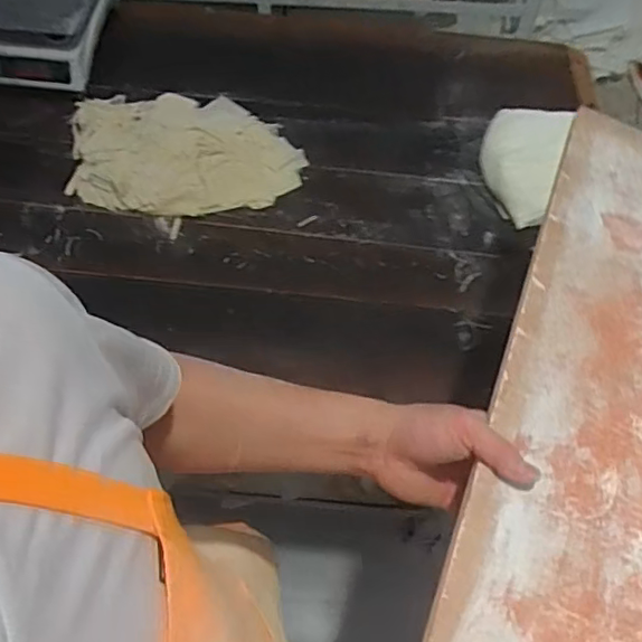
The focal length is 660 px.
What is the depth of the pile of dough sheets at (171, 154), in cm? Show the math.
Opposite edges: (73, 146), (308, 166)
Real size ≈ 39.9 cm
Size in the image = √((308 - 73)² + (166 - 146)²) = 236 px
Distance from the camera = focal length × real size / size in the image = 660 × 39.9 / 236 = 111.6 cm
